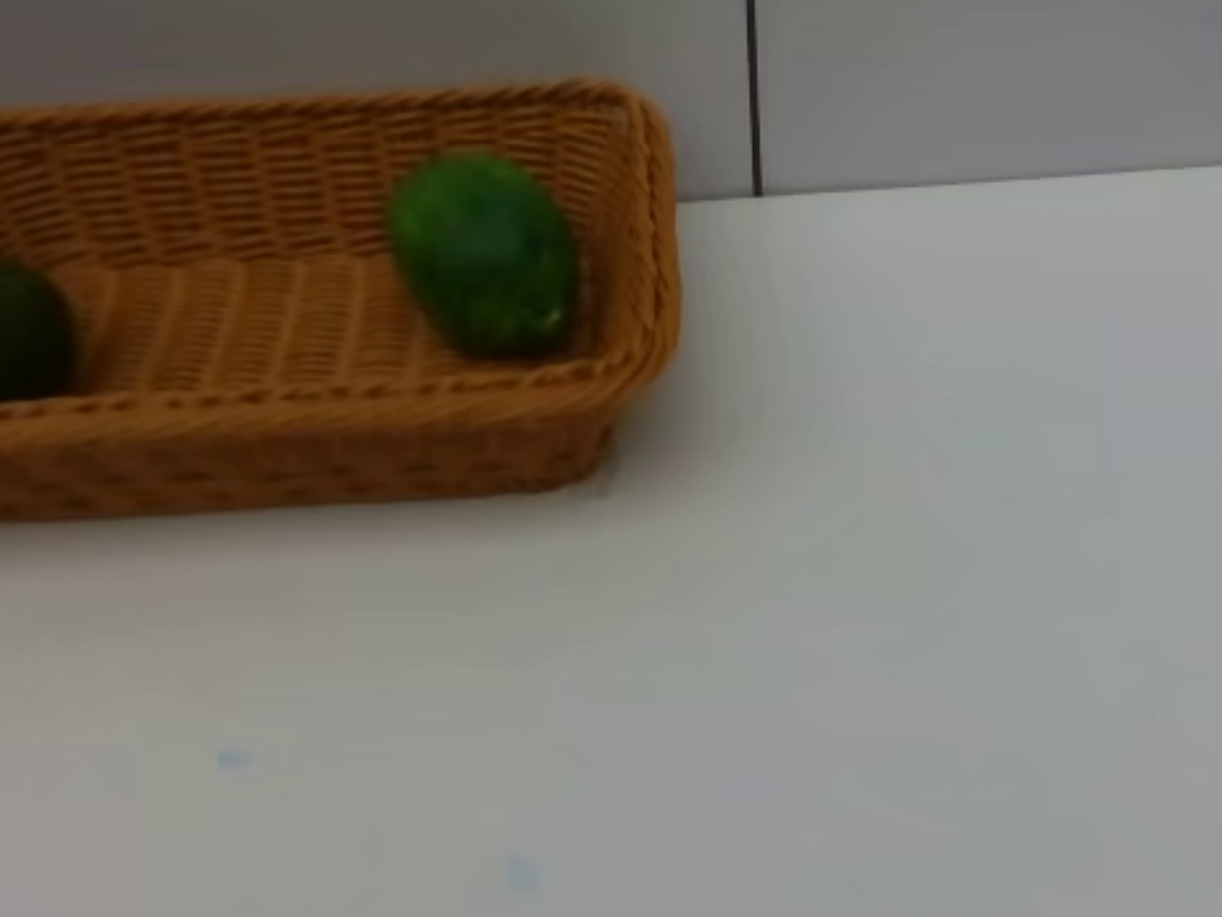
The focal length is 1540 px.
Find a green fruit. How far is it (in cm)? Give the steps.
Position in the image: (476, 229)
Edge pixels: (439, 157), (536, 352)
Size in the image = √((536 − 439)² + (352 − 157)²) = 218 px
True size ≈ 7.8 cm
Distance from the camera = focal length × true size / size in the image = 1540 × 7.8 / 218 = 55.1 cm
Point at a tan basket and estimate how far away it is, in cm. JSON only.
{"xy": [255, 191], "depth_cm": 62.5}
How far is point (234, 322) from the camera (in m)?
0.606
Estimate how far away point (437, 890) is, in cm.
43.4
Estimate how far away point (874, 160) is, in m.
0.680
